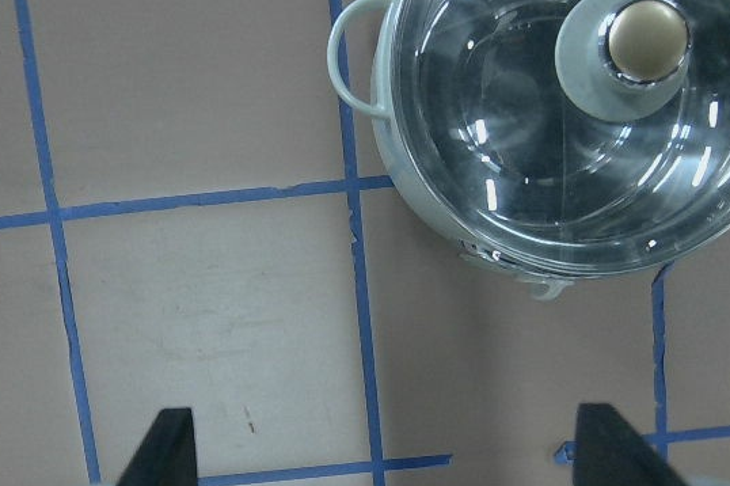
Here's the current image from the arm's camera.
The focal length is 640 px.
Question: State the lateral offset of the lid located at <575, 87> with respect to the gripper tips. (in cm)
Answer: Approximately 10.8 centimeters right.

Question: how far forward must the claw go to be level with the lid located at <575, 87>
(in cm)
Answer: 19.6 centimeters in the pointing direction.

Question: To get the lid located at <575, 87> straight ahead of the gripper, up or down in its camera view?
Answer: Shift up.

